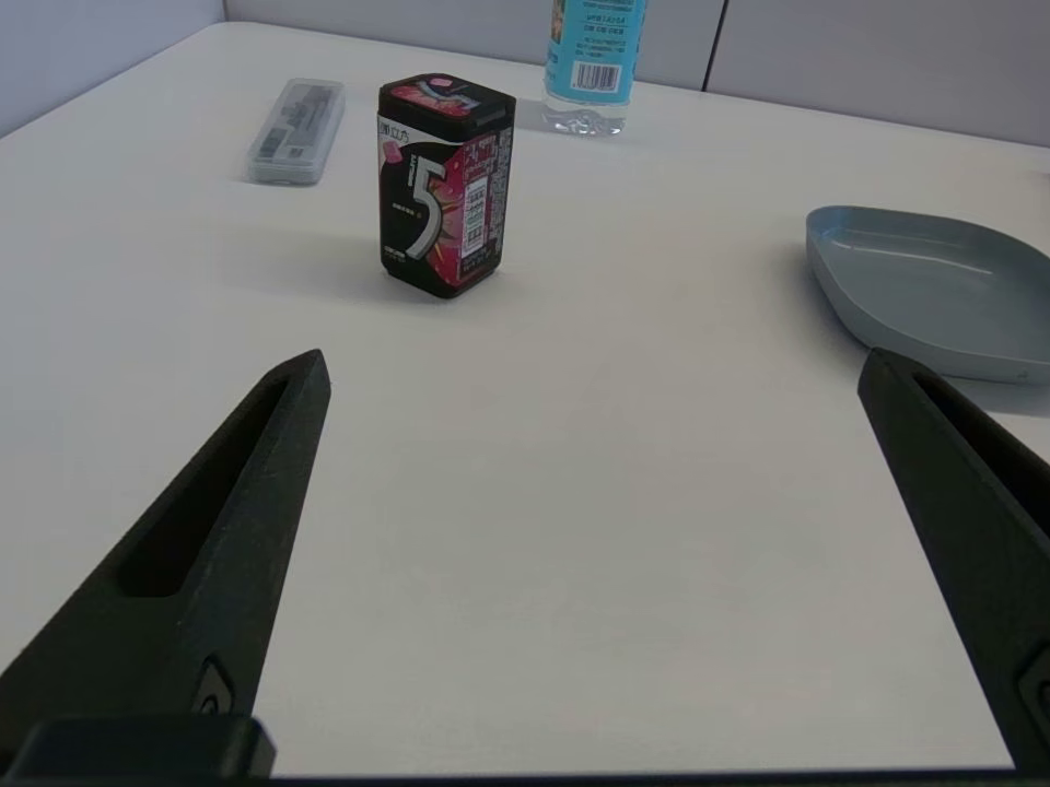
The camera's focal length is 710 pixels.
the dark gum box at (444, 183) long side - 0.09 metres.
the dark gum box at (444, 183) width (real) - 0.05 metres.
dist the dark gum box at (444, 183) to the grey plate at (961, 296) - 0.28 metres.
